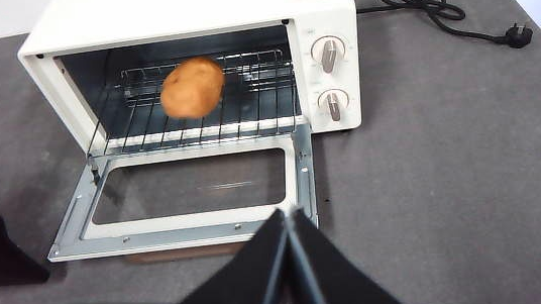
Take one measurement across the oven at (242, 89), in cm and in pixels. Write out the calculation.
Actual size ≈ 35.6 cm
Opposite edges: (59, 116), (358, 73)
Size in the image = √((358 − 59)² + (116 − 73)²) = 302 px
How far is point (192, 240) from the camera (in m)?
0.477
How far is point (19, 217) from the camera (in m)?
0.584
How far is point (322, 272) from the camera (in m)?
0.092
